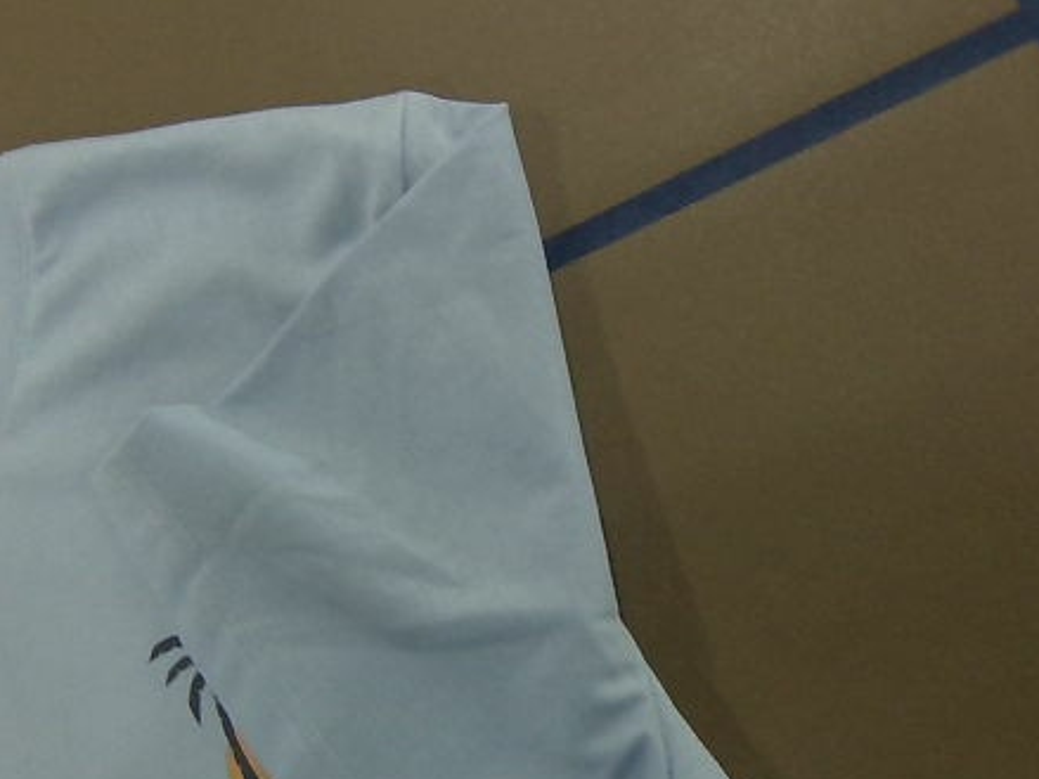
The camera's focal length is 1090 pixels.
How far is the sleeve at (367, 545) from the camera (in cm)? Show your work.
True size ≈ 13.7 cm
Opposite edges: (163, 598), (590, 488)
Size in pixels = √((590 − 163)² + (598 − 488)²) = 441 px
Depth = focal length × true size ÷ size in pixels = 1090 × 13.7 ÷ 441 = 33.9 cm
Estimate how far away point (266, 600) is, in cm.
32.7
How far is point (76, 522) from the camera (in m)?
0.346
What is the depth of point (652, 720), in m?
0.292
